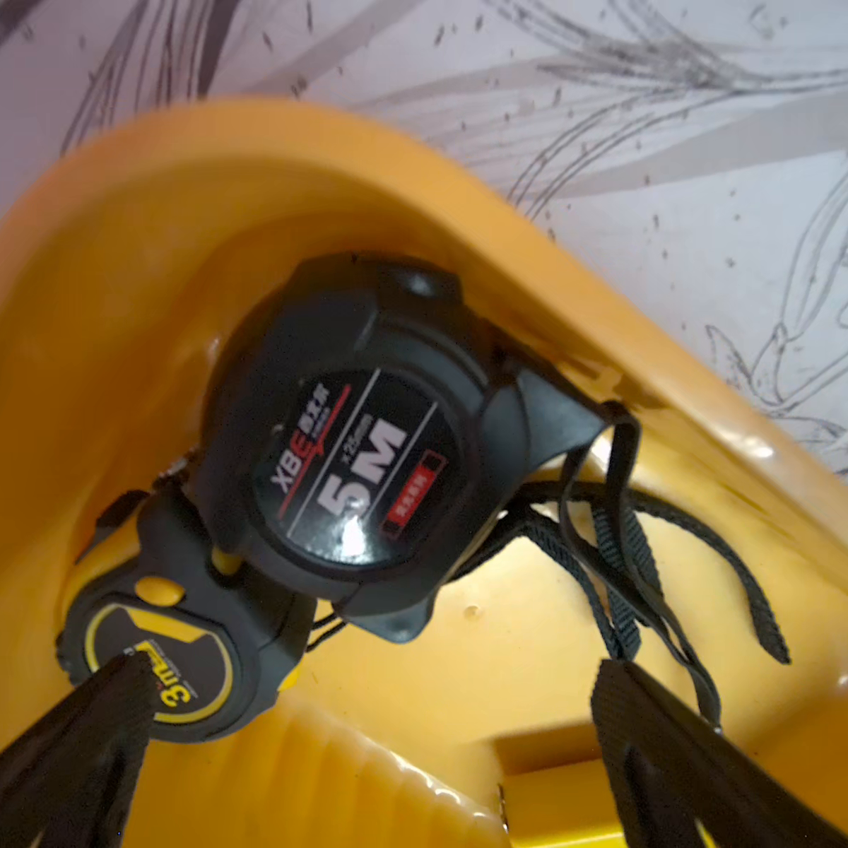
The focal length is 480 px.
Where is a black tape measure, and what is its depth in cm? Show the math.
Position in the image: (165, 598)
Edge pixels: (86, 551), (271, 705)
Size in pixels = sqrt((271 - 86)^2 + (705 - 551)^2) = 241 px
True size: about 5.8 cm
Distance from the camera = focal length * true size / size in pixels = 480 * 5.8 / 241 = 11.6 cm
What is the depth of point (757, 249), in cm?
11.0
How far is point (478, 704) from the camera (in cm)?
15.8
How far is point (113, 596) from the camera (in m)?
0.112
